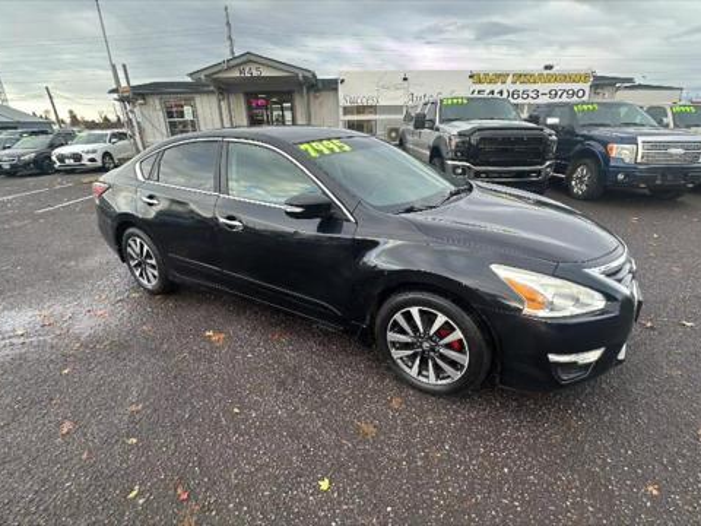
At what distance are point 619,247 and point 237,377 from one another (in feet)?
8.86

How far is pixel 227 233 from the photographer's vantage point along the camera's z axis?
10.3 ft

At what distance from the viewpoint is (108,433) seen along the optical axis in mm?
2377

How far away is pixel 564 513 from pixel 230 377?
213 cm

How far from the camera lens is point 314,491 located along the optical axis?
1940 millimetres

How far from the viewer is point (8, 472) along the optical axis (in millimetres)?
2146

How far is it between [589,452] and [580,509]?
0.38 metres

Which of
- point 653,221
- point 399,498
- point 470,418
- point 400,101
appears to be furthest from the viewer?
point 400,101

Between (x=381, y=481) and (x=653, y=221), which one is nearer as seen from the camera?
(x=381, y=481)

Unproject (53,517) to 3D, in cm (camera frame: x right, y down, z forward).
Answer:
(-138, 118, 189)

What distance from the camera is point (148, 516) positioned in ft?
6.13

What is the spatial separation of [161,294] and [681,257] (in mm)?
6013

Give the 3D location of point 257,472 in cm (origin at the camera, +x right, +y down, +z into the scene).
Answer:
(-48, 108, 206)

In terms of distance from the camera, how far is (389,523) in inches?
69.7

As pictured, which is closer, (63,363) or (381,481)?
(381,481)

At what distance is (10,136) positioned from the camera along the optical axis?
18.1 metres

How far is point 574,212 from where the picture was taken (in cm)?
293

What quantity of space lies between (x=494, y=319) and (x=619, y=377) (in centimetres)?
123

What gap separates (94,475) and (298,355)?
1.38 m

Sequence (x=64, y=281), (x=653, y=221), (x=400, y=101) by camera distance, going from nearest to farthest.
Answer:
(x=64, y=281)
(x=653, y=221)
(x=400, y=101)

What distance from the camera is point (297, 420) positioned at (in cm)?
240

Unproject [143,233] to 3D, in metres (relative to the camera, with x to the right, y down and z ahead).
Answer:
(-2.00, -0.29, 3.90)

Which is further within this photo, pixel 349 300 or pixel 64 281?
pixel 64 281
